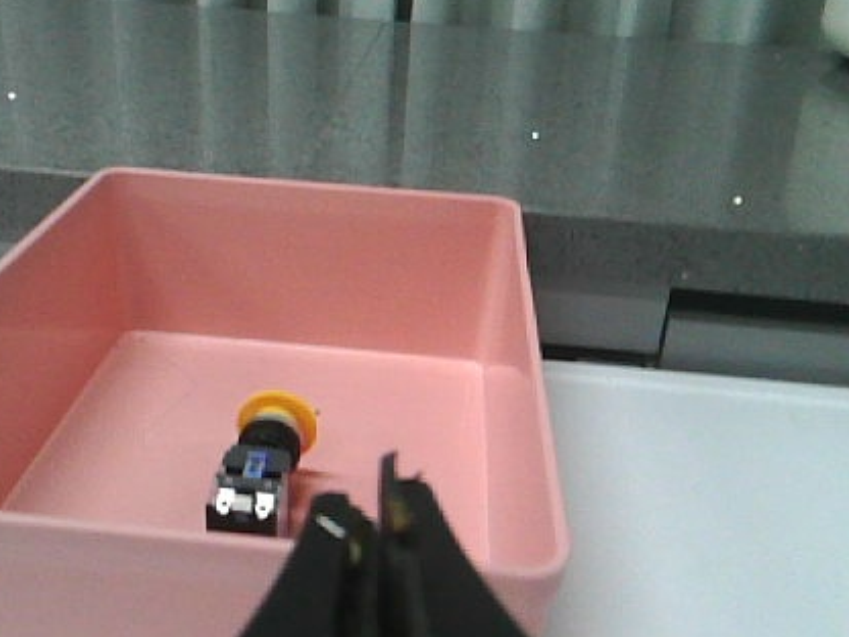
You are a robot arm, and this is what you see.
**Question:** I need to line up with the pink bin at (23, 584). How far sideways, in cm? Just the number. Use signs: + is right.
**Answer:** -10.3

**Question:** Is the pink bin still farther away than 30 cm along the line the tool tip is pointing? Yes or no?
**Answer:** no

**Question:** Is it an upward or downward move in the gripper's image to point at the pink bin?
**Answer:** down

